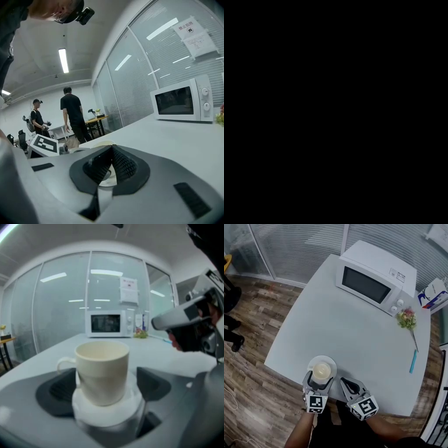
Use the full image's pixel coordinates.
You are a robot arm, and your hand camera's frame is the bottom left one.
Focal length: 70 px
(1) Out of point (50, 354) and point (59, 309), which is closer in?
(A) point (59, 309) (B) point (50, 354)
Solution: (B)
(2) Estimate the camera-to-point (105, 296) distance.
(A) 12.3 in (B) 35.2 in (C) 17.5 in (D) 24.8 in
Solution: (B)
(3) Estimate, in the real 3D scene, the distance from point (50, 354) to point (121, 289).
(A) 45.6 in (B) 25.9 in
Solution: (A)
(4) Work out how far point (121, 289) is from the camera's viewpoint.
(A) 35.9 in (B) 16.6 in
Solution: (A)
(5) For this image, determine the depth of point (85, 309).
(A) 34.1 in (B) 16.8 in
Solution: (A)
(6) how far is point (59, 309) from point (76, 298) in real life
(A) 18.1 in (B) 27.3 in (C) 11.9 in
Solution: (C)
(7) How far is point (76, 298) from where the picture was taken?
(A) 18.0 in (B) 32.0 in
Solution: (B)
